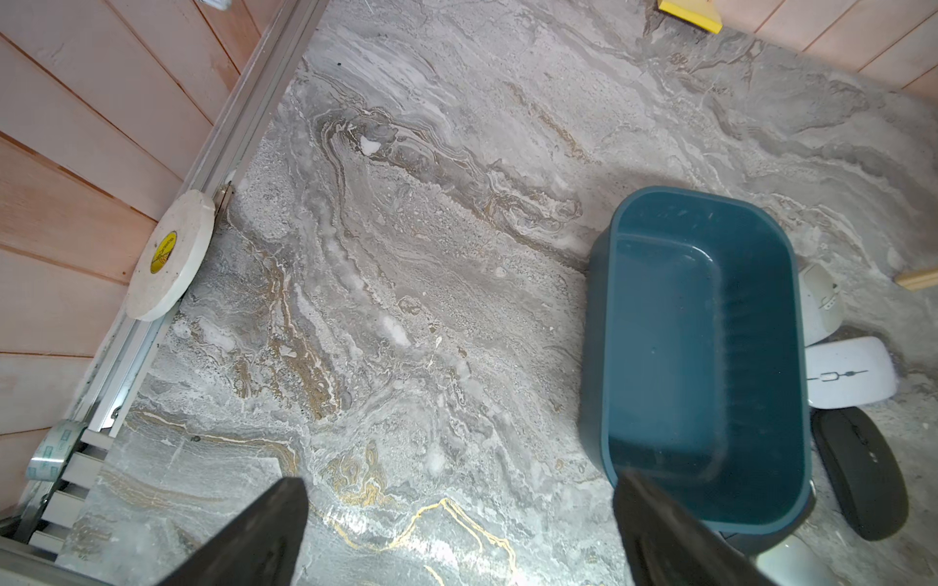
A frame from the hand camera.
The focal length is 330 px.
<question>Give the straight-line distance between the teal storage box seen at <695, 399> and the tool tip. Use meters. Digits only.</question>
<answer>0.307</answer>
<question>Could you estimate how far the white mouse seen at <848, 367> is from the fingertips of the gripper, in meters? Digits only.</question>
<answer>0.419</answer>
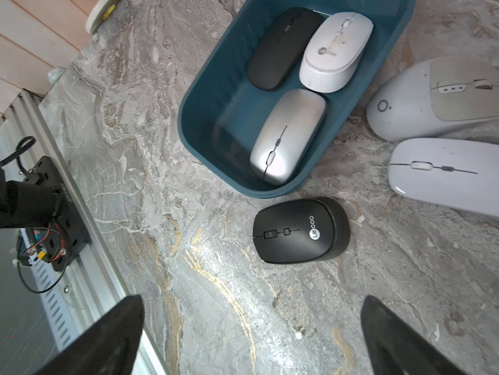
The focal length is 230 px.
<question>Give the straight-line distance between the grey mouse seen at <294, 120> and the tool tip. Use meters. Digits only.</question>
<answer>0.202</answer>
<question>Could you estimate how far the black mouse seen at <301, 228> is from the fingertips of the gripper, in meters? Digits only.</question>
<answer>0.140</answer>
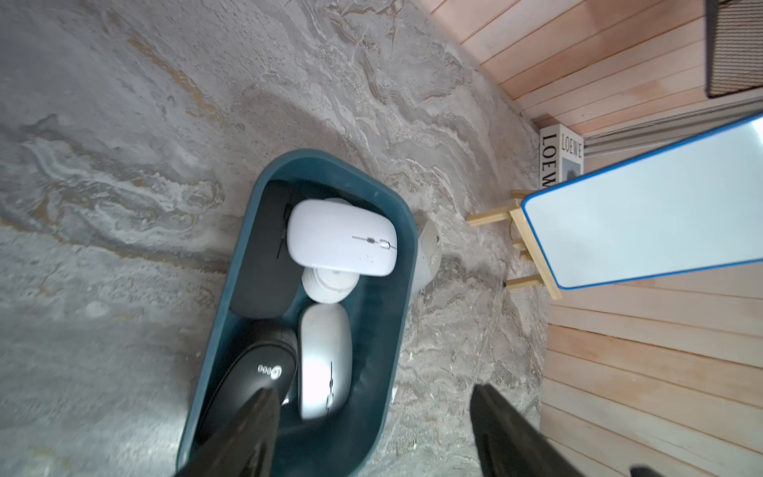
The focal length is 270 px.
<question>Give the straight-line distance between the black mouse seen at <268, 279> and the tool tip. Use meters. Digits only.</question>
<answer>0.155</answer>
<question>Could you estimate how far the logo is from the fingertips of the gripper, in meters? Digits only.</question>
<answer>0.153</answer>
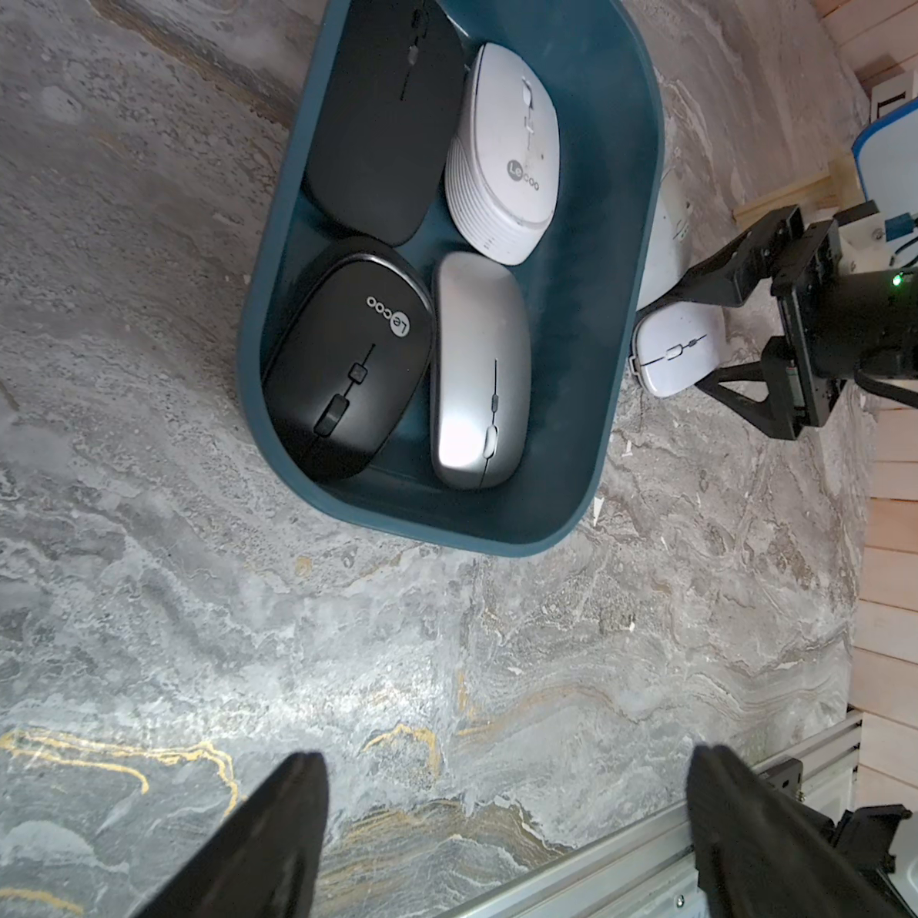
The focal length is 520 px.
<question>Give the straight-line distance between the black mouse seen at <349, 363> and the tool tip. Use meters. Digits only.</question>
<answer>0.155</answer>
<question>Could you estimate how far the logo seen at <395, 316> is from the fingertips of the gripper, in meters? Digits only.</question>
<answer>0.167</answer>
